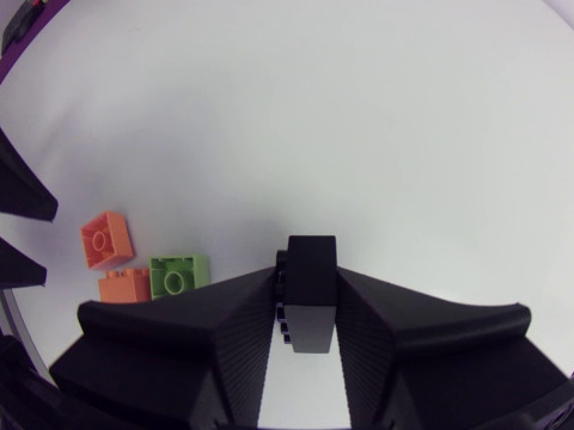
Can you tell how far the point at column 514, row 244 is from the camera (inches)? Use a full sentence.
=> The point at column 514, row 244 is at a depth of 6in.
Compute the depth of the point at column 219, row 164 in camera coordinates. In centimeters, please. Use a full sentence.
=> Seen from the camera, the point at column 219, row 164 lies at a depth of 17cm.
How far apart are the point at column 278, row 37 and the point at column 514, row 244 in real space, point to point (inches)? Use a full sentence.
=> The point at column 278, row 37 and the point at column 514, row 244 are 10in apart.
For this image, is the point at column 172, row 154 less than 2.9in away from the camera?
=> No.
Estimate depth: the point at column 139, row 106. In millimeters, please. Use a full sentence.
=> The point at column 139, row 106 has a depth from the camera of 191mm.
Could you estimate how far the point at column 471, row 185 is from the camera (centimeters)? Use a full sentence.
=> From the lens, the point at column 471, row 185 is about 15cm away.
